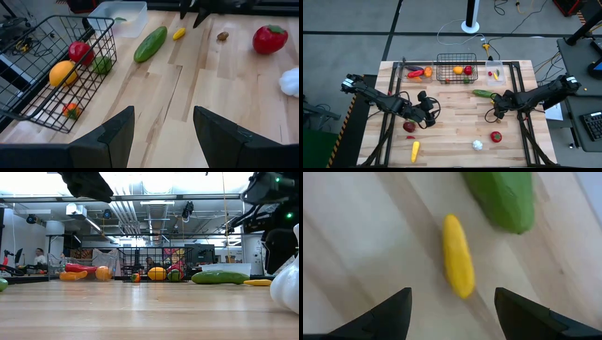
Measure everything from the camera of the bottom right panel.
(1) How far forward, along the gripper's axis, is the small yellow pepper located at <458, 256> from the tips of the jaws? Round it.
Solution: 3 centimetres from the fingertips.
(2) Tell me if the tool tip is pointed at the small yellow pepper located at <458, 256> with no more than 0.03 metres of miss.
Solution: yep
